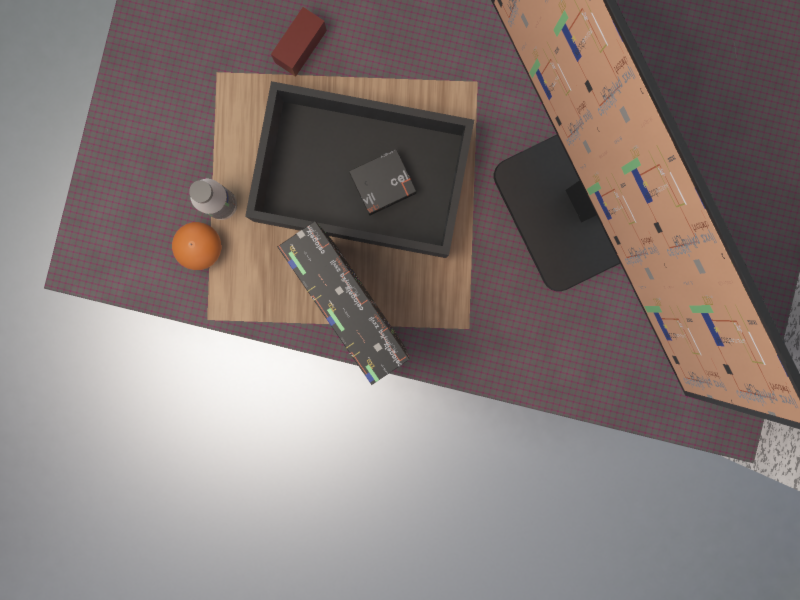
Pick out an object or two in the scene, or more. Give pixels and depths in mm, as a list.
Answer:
- box (344, 302): 1023 mm
- monitor (636, 207): 996 mm

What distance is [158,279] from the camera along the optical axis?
1314mm

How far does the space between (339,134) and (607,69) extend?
0.532 metres

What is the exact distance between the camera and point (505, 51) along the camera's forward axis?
4.334ft

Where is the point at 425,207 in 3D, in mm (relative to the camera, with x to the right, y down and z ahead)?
(39, -142, 1314)

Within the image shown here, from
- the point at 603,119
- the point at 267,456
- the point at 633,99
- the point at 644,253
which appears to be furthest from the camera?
the point at 267,456

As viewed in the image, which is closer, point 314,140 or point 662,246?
point 662,246

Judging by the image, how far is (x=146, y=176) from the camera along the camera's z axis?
1.315 metres

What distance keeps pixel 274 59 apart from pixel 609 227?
560 mm

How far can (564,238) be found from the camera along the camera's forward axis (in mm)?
1308

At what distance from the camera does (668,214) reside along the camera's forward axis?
90.7 cm

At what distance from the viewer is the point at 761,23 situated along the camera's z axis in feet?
4.344

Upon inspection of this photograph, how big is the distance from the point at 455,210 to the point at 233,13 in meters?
0.465

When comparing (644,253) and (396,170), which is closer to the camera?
(644,253)

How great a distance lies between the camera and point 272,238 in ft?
4.314

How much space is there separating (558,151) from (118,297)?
2.325 ft

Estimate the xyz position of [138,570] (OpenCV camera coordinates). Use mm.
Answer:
(-584, 604, 1916)

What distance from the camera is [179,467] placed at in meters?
1.919
